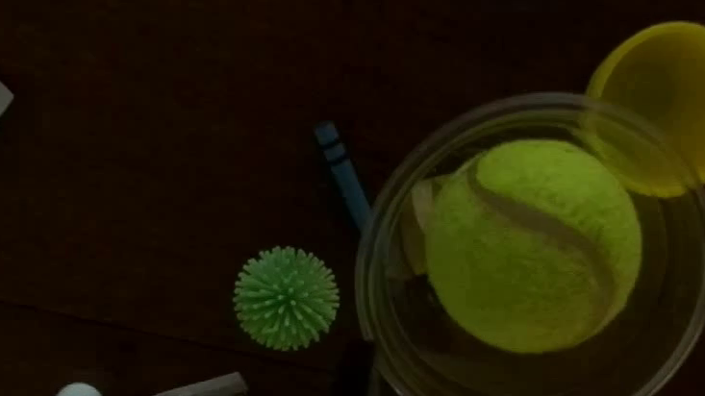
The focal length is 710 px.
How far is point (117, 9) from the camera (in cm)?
24.9
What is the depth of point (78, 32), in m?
0.250
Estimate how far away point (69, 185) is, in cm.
26.6
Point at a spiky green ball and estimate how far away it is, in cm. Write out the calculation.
Location: (287, 298)
Edge pixels: (235, 298), (338, 298)
Apparent span = 338 - 235 = 103 px
Actual span ~ 3.8 cm
Depth = focal length * actual span / apparent span = 710 * 3.8 / 103 = 26.2 cm
